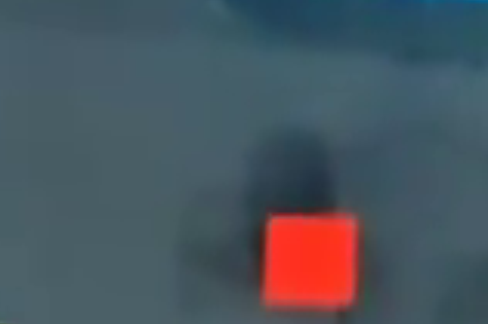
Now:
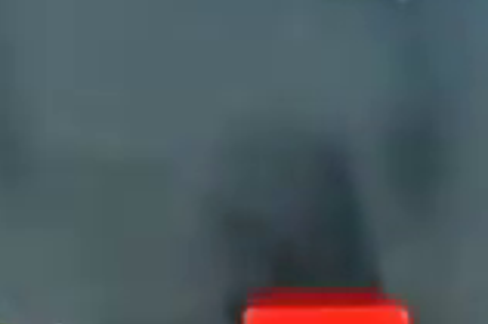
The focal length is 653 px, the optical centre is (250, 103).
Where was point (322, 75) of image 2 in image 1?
[309, 102]
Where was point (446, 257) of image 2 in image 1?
[376, 207]
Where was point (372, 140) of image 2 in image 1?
[335, 139]
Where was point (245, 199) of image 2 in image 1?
[263, 168]
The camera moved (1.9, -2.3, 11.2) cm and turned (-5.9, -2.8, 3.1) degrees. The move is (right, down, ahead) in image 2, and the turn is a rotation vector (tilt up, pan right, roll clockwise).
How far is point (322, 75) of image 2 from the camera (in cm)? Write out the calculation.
Match in image 1: (309, 102)
Lens distortion: small
With the camera's turn undone = (309, 102) rotated by (5.9, 2.8, -3.1) degrees = (340, 30)
Shift in y = 30 - 75 = -45 px
Pixels from centre = 30 - 103 = -73 px
Depth = (focal length · move down - pixels from centre · move ahead) / shift = (653 · (-2.3) - (-73) · 11.2) / (-45) = (-1501.9 - (-817.6)) / (-45) = -684.3 / (-45) = 15.2 cm
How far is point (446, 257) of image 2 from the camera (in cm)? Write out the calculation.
Match in image 1: (376, 207)
Lens distortion: too large to triangulate
Depth ≈ 13.9 cm
